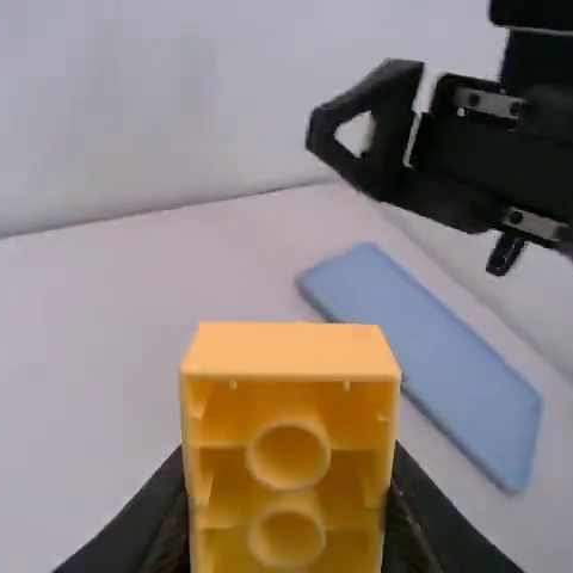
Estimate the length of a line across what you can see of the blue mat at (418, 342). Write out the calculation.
True size ≈ 38.9 cm
Opposite edges: (332, 257), (533, 455)
Size in pixels = sqrt((533 - 332)^2 + (455 - 257)^2) = 282 px
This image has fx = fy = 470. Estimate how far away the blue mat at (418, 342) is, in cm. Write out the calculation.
Distance = focal length * true size / size in pixels = 470 * 38.9 / 282 = 64.8 cm
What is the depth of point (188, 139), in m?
0.558
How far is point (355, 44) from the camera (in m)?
0.688
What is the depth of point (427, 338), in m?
0.696
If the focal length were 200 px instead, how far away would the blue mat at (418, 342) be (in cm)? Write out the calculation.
Distance = focal length * true size / size in pixels = 200 * 38.9 / 282 = 27.6 cm
